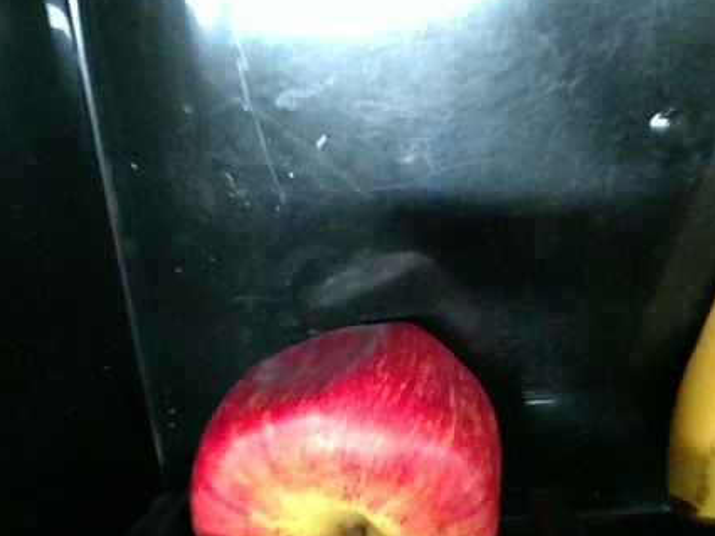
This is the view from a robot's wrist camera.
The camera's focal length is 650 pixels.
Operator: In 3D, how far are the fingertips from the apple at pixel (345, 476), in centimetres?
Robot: 5.2 cm
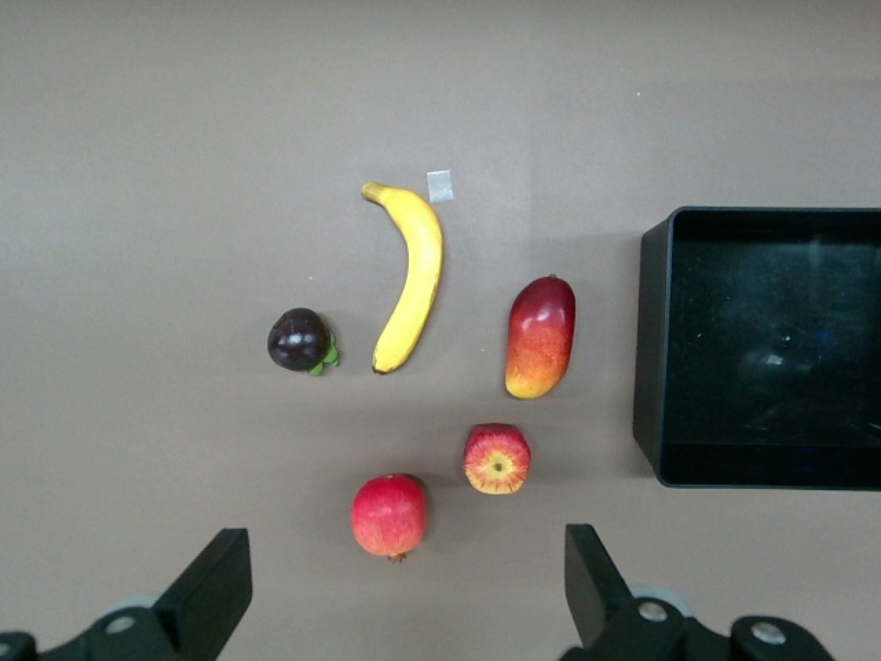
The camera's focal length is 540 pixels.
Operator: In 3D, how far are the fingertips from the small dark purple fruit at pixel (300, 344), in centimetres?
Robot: 37.0 cm
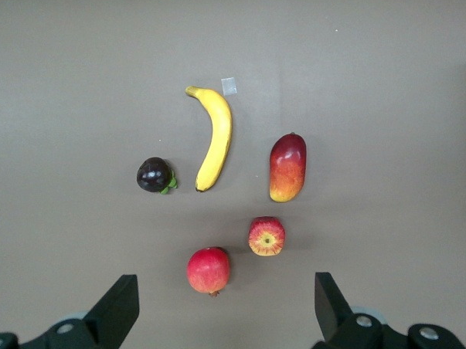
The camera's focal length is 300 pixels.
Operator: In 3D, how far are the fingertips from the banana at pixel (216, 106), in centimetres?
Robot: 39.4 cm
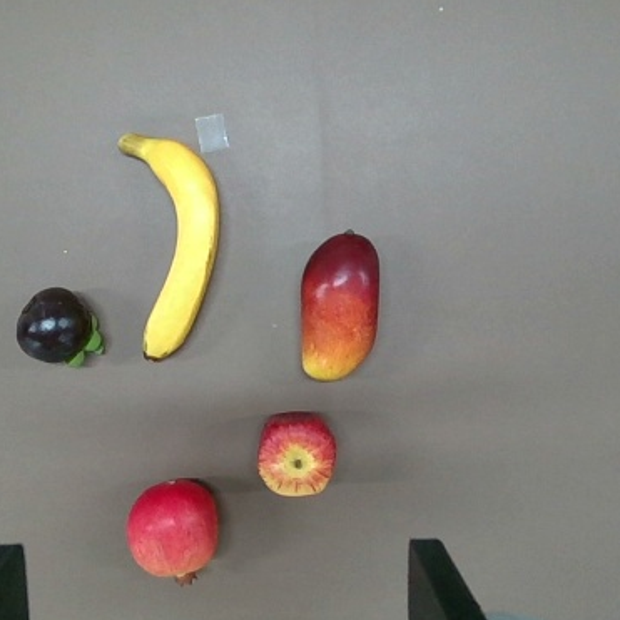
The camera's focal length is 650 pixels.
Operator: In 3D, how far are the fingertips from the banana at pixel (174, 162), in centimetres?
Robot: 40.9 cm
